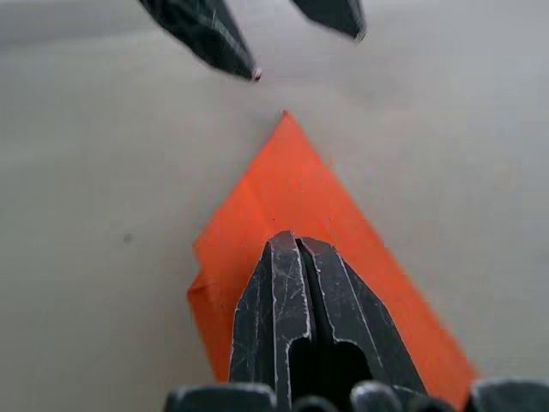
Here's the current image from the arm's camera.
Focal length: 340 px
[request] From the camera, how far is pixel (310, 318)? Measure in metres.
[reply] 0.061 m
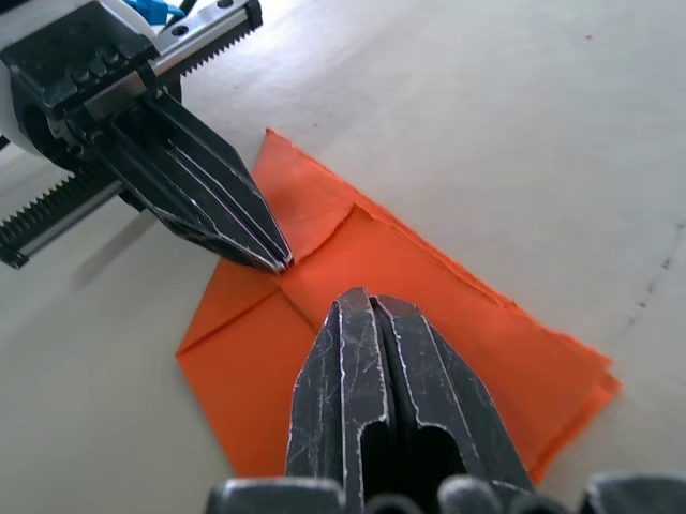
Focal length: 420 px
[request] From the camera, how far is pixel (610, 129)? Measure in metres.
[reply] 0.113 m
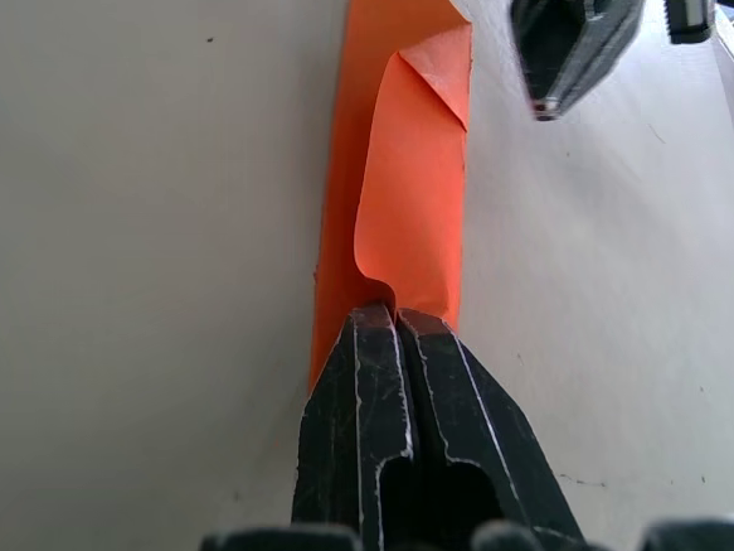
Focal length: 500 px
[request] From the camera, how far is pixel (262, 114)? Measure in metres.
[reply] 0.103 m
